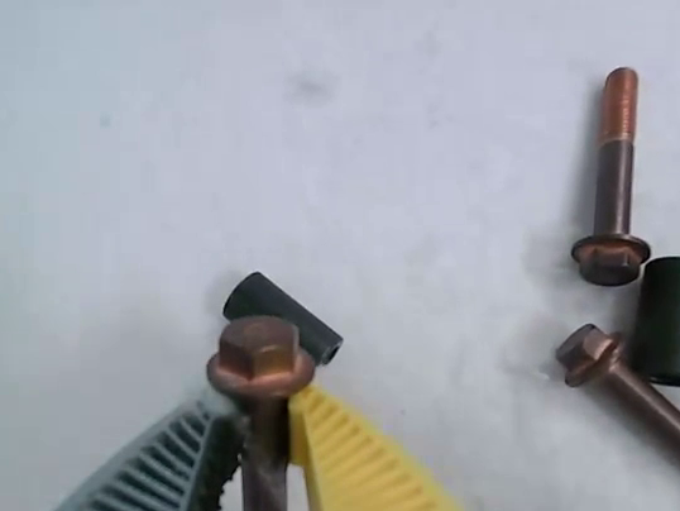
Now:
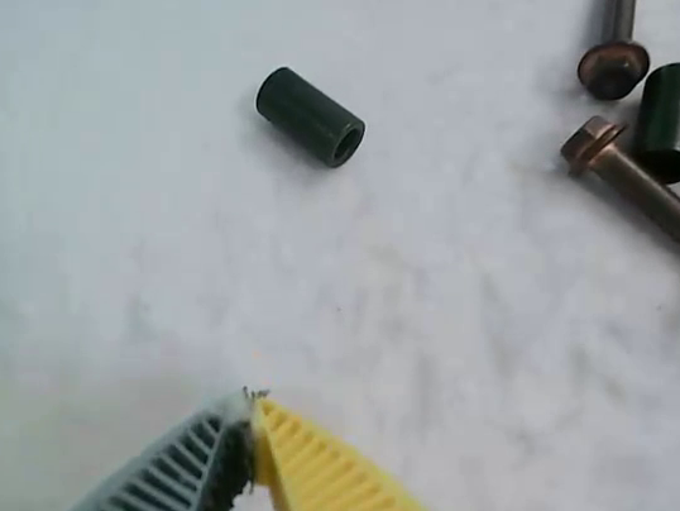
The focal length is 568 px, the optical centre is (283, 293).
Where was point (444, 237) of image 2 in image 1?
[436, 455]
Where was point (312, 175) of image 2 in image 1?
hidden
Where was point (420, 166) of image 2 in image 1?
[407, 367]
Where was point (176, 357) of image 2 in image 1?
out of view
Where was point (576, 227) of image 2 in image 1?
[576, 439]
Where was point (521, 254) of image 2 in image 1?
[519, 475]
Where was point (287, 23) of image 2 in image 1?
[257, 192]
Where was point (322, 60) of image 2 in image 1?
[297, 237]
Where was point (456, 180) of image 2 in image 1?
[446, 384]
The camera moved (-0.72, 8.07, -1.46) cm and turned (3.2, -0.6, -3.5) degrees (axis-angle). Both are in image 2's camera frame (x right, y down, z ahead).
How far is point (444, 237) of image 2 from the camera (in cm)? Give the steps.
Match in image 1: (436, 455)
Lens distortion: small
Without the rotation = (436, 455) rotated by (-3.2, 0.6, 3.5) degrees = (434, 500)
Shift in y = 500 − 237 = 263 px
Pixels from centre = 500 − 293 = 207 px
Depth = (focal length × move down − pixels from centre × move ahead) ÷ shift = (568 × 8.07 − 207 × (-1.46)) ÷ 263 = (4583.76 − (-302.22)) ÷ 263 = 4885.98 ÷ 263 = 18.6 cm
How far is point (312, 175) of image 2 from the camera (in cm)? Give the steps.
Match in image 1: hidden, so can't triangulate
Depth by eye ≈ 19.9 cm
